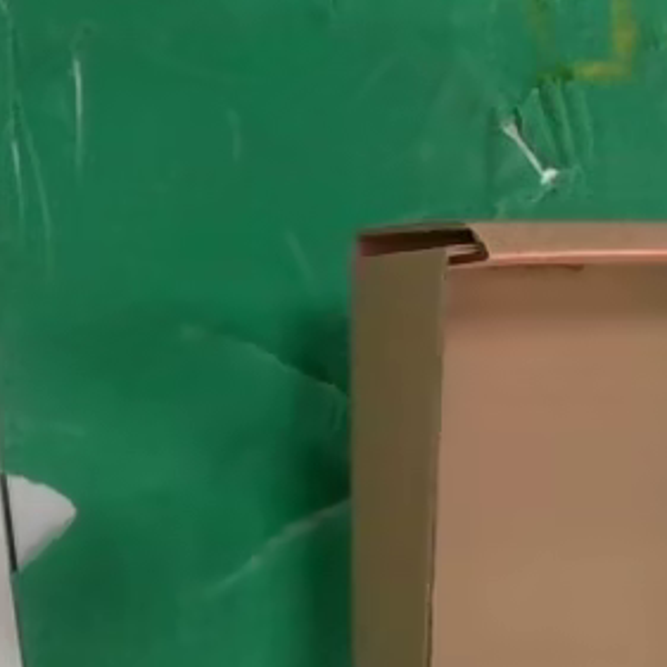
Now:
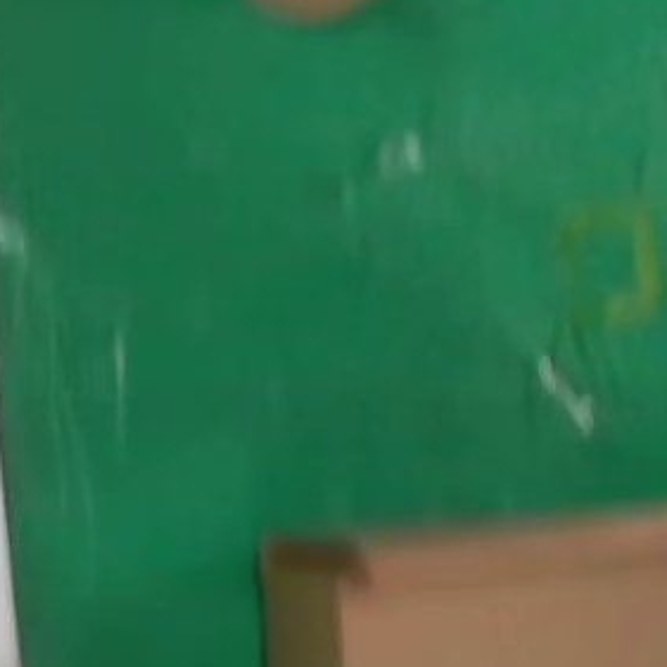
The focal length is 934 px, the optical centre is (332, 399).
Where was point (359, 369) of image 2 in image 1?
[318, 110]
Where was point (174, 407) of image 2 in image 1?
[131, 132]
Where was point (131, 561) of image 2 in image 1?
[88, 278]
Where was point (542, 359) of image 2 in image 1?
[508, 127]
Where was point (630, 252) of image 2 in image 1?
[605, 15]
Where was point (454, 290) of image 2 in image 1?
[419, 39]
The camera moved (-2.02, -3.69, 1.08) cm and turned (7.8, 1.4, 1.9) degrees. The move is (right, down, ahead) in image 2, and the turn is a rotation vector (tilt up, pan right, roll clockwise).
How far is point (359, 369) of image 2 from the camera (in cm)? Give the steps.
Same point in image 1: (318, 110)
Lens distortion: small
Corrected for the turn = (318, 110) rotated by (-7.8, -1.4, -1.9) degrees = (289, 245)
Shift in y = 245 − 369 = -124 px
Pixels from centre = 245 − 399 = -154 px
Depth = (focal length × move down − pixels from centre × move ahead) / shift = (934 × (-3.69) − (-154) × 1.08) / (-124) = (-3446.46 − (-166.32)) / (-124) = -3280.14 / (-124) = 26.5 cm
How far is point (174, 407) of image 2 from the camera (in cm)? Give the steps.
Same point in image 1: (131, 132)
Lens distortion: small
Corrected for the turn = (131, 132) rotated by (-7.8, -1.4, -1.9) degrees = (107, 271)
Shift in y = 271 − 407 = -136 px
Pixels from centre = 271 − 399 = -128 px
Depth = (focal length × move down − pixels from centre × move ahead) / shift = (934 × (-3.69) − (-128) × 1.08) / (-136) = (-3446.46 − (-138.24)) / (-136) = -3308.22 / (-136) = 24.3 cm
